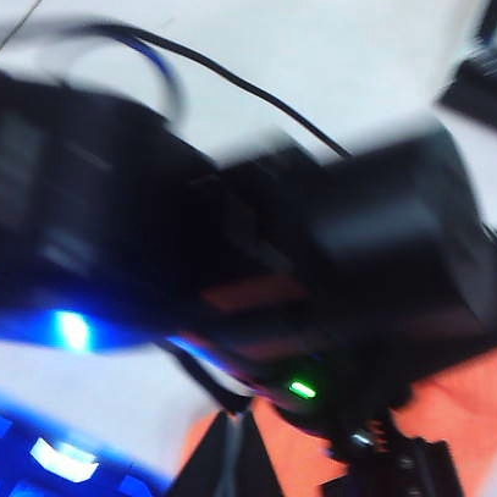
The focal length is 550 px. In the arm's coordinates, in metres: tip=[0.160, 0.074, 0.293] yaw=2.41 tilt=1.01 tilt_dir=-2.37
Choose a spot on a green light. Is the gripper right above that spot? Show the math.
Green light: at (298, 387)
Spot straight below the gripper: (226, 457)
Error right in the picture ≈ 0.024 m
Error up in the picture ≈ 0.019 m
Picture right, in the arm's axes = (cos(yaw), sin(yaw)) = (cos(2.41), sin(2.41)) = (-0.744, 0.668)
Picture up, in the arm's axes = (-sin(yaw), cos(yaw)) = (-0.668, -0.744)
Move = error right × picture right + error up × picture up = 0.024 × (-0.744, 0.668) + 0.019 × (-0.668, -0.744) = (-0.031, 0.002) m
Goal = tip + move = (0.160, 0.074) + (-0.031, 0.002) = (0.129, 0.076) m
Length of the move = √((-0.031)² + 0.002²) = 0.031 m
Lined up (within 0.02 m)? 0.031 ≥ 0.02, so no
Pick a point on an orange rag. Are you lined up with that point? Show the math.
Orange rag: at (471, 406)
Spot straight below the gripper: (226, 457)
Error right in the picture ≈ 0.151 m
Error up in the picture ≈ 0.032 m
Picture right, in the arm's axes = (cos(yaw), sin(yaw)) = (cos(2.41), sin(2.41)) = (-0.744, 0.668)
Picture up, in the arm's axes = (-sin(yaw), cos(yaw)) = (-0.668, -0.744)
Move = error right × picture right + error up × picture up = 0.151 × (-0.744, 0.668) + 0.032 × (-0.668, -0.744) = (-0.134, 0.077) m
Goal = tip + move = (0.160, 0.074) + (-0.134, 0.077) = (0.026, 0.151) m
Length of the move = √((-0.134)² + 0.077²) = 0.155 m
Lined up (within 0.02 m)? 0.155 ≥ 0.02, so no
